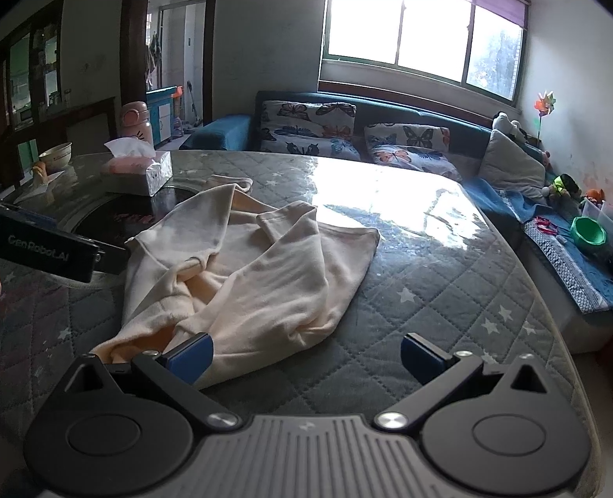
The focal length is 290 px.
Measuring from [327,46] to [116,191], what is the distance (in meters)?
2.50

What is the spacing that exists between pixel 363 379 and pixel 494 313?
0.19 metres

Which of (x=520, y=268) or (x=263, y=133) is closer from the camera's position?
(x=520, y=268)

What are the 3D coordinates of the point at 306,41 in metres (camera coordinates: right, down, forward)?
(-0.004, -1.436, 1.630)

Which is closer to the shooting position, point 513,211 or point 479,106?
point 513,211

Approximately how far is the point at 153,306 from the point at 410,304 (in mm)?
240

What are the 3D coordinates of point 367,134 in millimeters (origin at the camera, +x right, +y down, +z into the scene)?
(394, -753, 1761)

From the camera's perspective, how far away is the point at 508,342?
0.24m

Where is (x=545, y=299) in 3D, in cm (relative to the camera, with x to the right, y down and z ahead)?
(122.6, 23.4, 108.9)

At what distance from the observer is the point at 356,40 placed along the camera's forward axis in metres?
2.14

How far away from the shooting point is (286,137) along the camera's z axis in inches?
64.87

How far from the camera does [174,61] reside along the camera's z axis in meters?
3.12

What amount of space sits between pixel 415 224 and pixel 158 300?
1.205ft

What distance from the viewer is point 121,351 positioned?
0.521 feet

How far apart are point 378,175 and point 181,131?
11.790ft

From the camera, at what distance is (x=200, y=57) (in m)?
3.33

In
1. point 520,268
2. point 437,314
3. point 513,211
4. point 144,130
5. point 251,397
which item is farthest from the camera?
point 513,211

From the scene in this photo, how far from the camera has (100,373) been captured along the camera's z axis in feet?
0.20

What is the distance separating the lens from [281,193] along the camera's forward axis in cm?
47.1

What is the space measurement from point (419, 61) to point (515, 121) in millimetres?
1048

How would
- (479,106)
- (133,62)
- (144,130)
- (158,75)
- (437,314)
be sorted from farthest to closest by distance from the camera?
(158,75) → (479,106) → (133,62) → (144,130) → (437,314)

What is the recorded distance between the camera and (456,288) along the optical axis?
1.005 feet

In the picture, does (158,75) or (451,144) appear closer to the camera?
(451,144)
